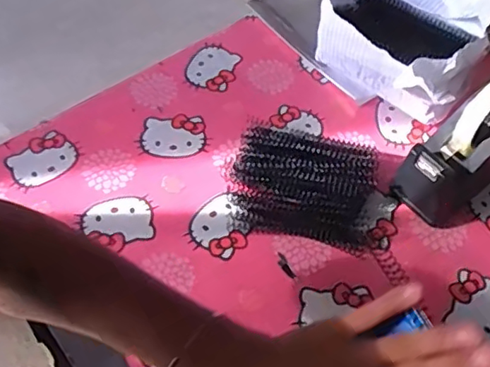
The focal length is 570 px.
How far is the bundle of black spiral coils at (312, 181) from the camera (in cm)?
66.0
